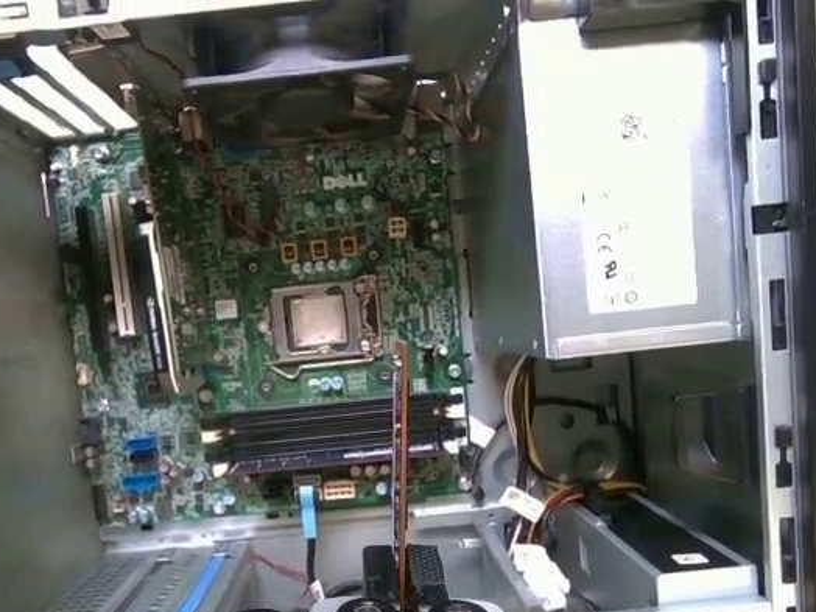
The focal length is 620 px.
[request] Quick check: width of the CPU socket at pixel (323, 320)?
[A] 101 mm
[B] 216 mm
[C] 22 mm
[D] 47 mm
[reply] [D] 47 mm
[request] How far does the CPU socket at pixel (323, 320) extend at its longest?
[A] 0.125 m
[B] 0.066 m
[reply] [B] 0.066 m
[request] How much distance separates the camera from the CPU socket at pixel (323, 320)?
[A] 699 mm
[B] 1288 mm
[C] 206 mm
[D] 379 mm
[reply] [D] 379 mm
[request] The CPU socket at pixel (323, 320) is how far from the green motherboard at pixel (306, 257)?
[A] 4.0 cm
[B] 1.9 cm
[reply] [A] 4.0 cm
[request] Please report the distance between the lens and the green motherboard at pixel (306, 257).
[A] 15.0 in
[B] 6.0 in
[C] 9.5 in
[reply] [A] 15.0 in
